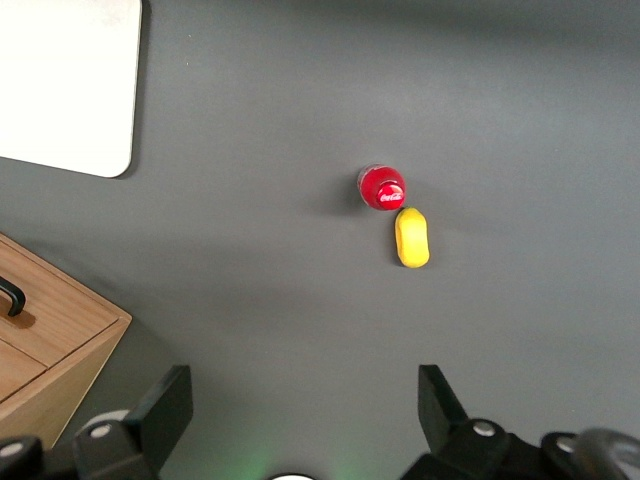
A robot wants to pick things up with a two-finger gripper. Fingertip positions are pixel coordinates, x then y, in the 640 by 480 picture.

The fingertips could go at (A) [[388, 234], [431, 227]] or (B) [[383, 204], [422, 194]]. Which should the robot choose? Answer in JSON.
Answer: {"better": "A", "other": "misses"}

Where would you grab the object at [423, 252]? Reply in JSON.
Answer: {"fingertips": [[389, 237], [430, 233]]}

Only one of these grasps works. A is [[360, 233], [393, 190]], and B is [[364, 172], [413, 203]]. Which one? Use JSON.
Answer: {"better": "B", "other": "finger_hits_object"}

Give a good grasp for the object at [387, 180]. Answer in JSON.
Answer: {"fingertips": [[364, 213], [398, 170]]}

